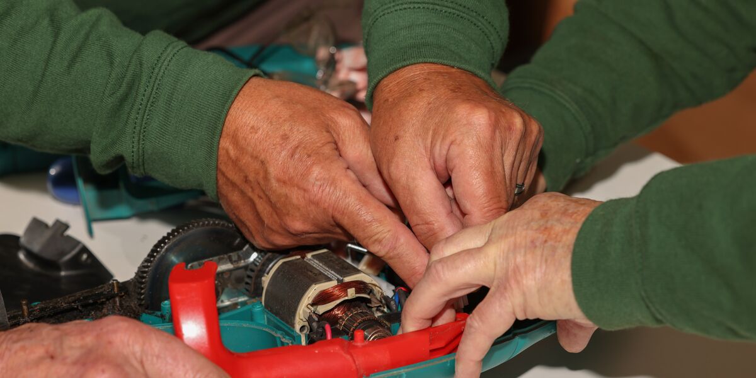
1. Is the copper motor winding @ (325, 295)'s width under 26 mm?
A. No
B. Yes
A
2. Depth to the copper motor winding @ (325, 295), please.
A. 1025 mm
B. 473 mm
C. 697 mm
C
3. Find the distance between the green knit cuff @ (186, 117) and the camera.
A. 744 mm
B. 396 mm
C. 211 mm
D. 113 mm
A
